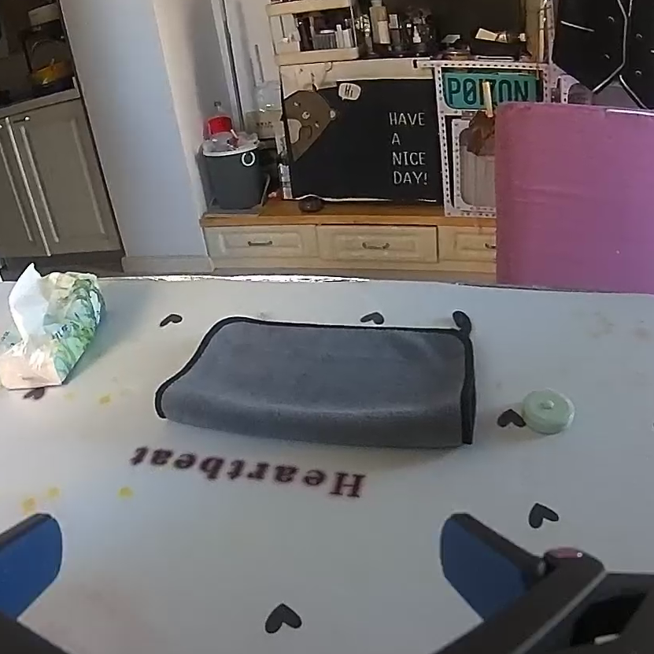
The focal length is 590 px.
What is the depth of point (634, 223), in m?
1.62
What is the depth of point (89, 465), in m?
0.56
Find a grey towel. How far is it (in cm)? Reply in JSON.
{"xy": [271, 379], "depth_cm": 60.4}
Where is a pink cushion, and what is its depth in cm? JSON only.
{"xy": [599, 191], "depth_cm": 161.7}
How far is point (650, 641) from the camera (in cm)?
5.5
